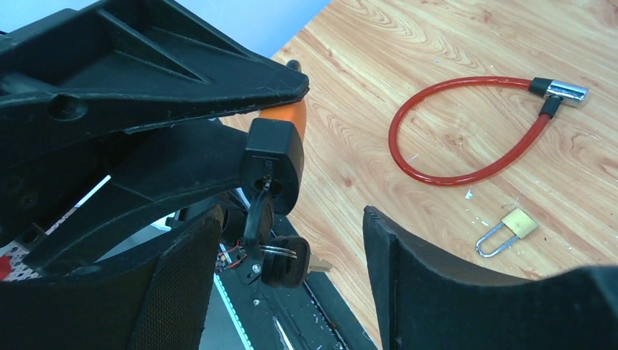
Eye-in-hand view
Locate a wooden table and estimate the distance from the camera (metres).

(437, 58), 0.515 metres

How far is the small brass padlock at (510, 227) from where the picture was taken?

0.380 metres

Does the point at (565, 264) fall at a range of less than 0.2 metres from the camera?

no

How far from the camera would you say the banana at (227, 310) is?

not in frame

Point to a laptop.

no laptop in view

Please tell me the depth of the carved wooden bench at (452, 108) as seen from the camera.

no carved wooden bench visible

Along the viewing direction, how far away is the point at (433, 230)?

0.426 metres

